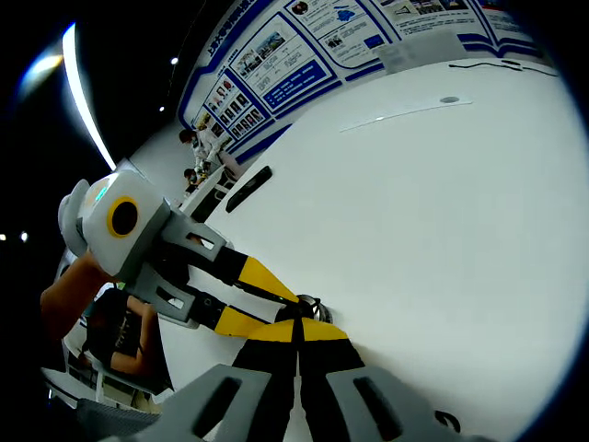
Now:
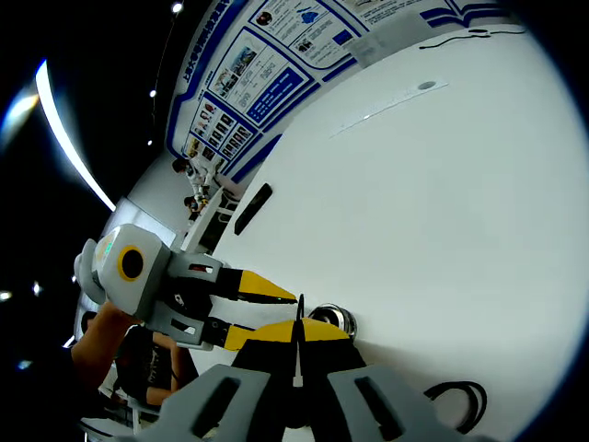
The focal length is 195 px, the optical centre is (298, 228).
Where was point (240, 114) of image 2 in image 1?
[257, 97]
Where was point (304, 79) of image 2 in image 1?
[327, 74]
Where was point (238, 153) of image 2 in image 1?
[247, 134]
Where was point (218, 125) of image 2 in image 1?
[232, 104]
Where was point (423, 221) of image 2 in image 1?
[425, 229]
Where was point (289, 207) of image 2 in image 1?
[285, 193]
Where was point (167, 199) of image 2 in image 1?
[167, 167]
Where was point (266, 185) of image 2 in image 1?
[267, 168]
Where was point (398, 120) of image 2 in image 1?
[414, 126]
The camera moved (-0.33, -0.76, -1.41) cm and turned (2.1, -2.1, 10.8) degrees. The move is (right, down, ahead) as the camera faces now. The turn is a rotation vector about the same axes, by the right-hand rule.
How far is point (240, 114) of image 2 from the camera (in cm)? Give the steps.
Same point in image 1: (257, 97)
Lens distortion: too large to triangulate
Estimated depth: about 226.8 cm
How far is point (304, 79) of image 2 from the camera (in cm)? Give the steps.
Same point in image 1: (327, 74)
Lens distortion: too large to triangulate
Estimated depth: about 164.6 cm
